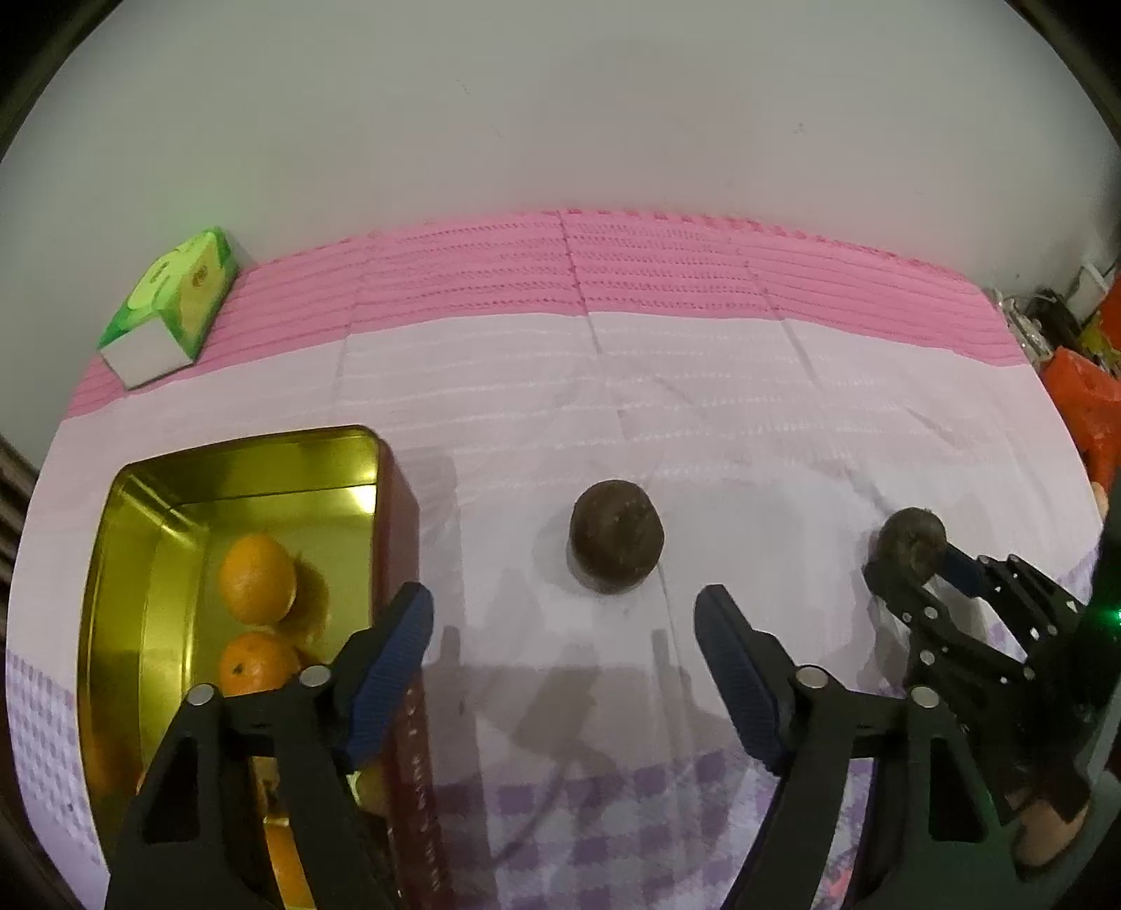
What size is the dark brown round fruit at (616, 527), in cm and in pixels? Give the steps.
Actual size ~ 4.5 cm
Opposite edges: (614, 594), (618, 480)
Size in pixels = sqrt((618 - 614)**2 + (594 - 480)**2) = 114 px
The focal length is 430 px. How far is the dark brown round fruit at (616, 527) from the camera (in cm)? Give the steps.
Distance = focal length * actual size / size in pixels = 430 * 4.5 / 114 = 17.0 cm
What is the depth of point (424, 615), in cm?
10.2
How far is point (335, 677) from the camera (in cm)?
7.0
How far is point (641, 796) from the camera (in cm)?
12.9
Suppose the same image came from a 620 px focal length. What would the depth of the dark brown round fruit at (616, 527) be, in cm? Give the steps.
Distance = focal length * actual size / size in pixels = 620 * 4.5 / 114 = 24.5 cm
